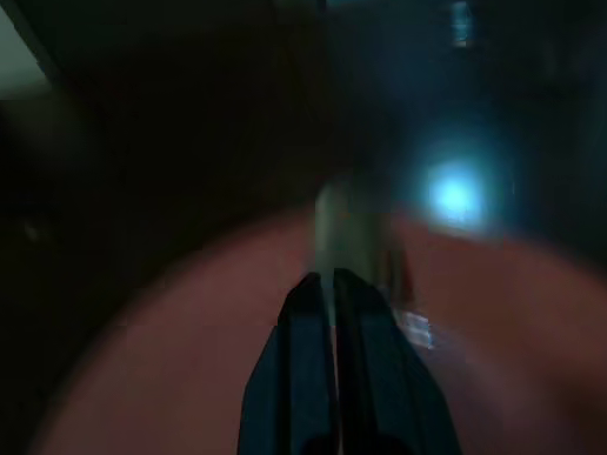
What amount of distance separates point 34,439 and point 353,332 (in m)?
0.16

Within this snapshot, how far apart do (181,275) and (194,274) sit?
0.83 inches

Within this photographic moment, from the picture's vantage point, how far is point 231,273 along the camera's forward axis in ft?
0.64

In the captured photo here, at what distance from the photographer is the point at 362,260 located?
14.1 cm

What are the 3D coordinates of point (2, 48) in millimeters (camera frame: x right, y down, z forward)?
(-592, -353, 896)

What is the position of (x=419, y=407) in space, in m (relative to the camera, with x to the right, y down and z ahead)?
(0.017, 0.027, 0.072)

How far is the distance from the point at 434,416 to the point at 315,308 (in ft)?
0.09

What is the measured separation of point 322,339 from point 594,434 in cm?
10.3

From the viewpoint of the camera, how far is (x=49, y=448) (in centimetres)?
15.3

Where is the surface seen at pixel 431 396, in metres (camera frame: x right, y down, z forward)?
(0.020, 0.026, 0.074)

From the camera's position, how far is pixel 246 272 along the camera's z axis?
197 mm

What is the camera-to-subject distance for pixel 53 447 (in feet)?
0.50

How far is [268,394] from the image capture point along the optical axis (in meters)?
0.07

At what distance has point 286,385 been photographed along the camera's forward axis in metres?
0.07

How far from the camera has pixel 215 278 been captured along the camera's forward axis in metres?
0.20

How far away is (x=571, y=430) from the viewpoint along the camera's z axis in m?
0.14
